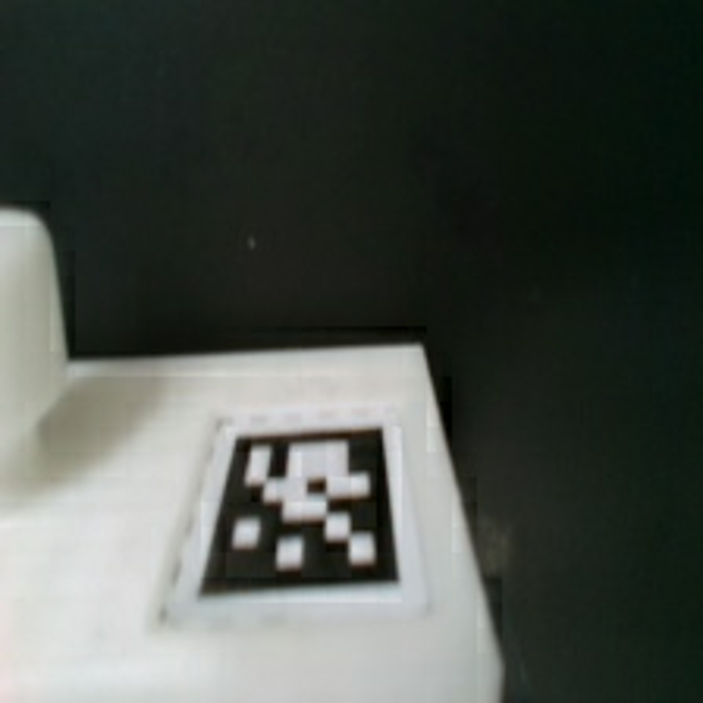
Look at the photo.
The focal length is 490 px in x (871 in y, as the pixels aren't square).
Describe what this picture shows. A blurry view of a white object with a flat surface carrying a square black and white marker, with a rounded white part at the left edge and a dark background behind.
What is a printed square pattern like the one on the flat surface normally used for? Helping cameras track position
How far away does the spot at pixel x=450, y=145 sit from the point where this was shot? It's 3.2 inches away.
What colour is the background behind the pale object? Very dark, nearly black
